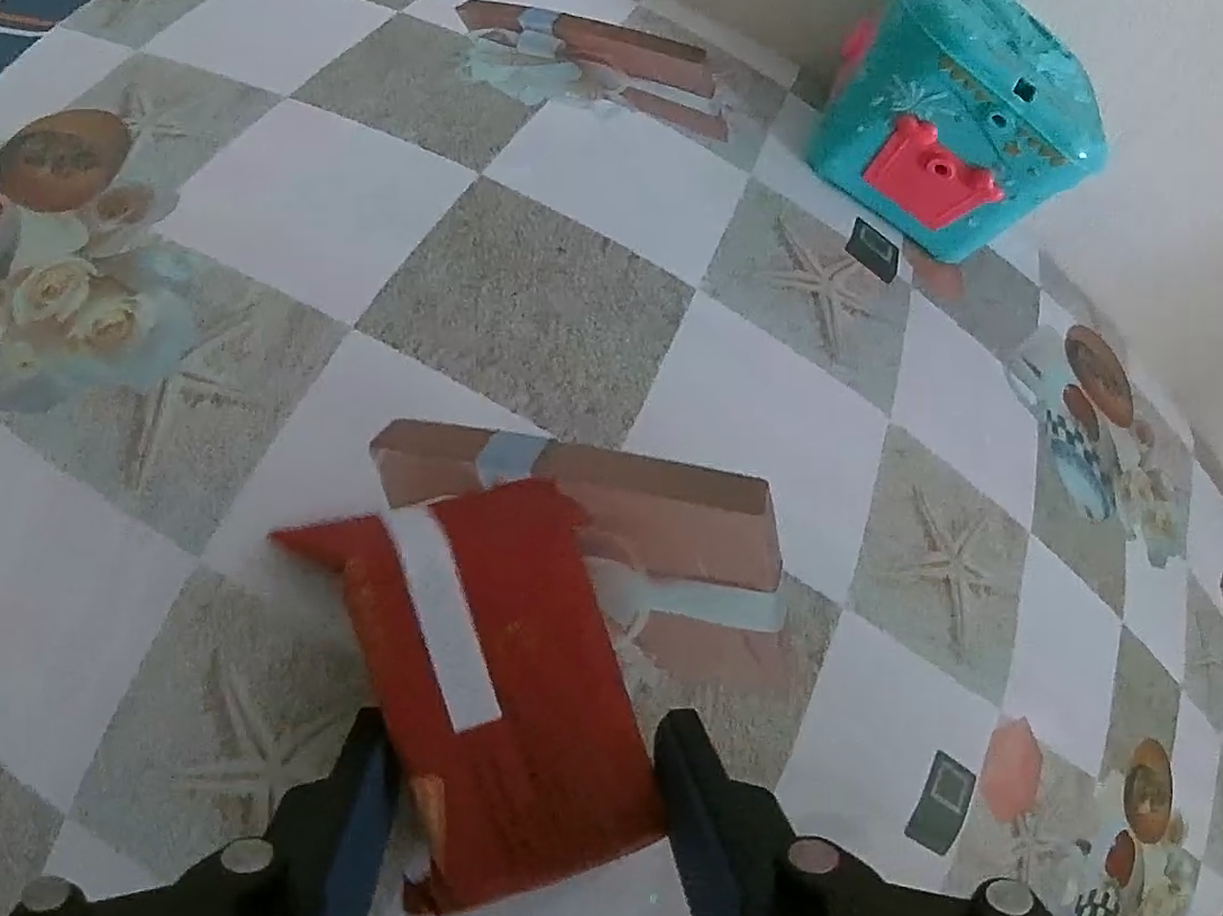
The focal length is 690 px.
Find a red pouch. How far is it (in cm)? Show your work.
Pixel: (471, 602)
Opposite edges: (420, 505), (537, 886)
Apparent span = sqrt((537 - 420)^2 + (886 - 505)^2) = 399 px
Real span: about 6.9 cm
Distance = focal length * real span / apparent span = 690 * 6.9 / 399 = 11.9 cm
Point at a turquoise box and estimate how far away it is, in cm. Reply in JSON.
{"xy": [958, 116], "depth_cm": 13.9}
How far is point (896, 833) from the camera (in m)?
0.143
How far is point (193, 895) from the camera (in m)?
0.069
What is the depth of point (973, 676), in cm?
15.8
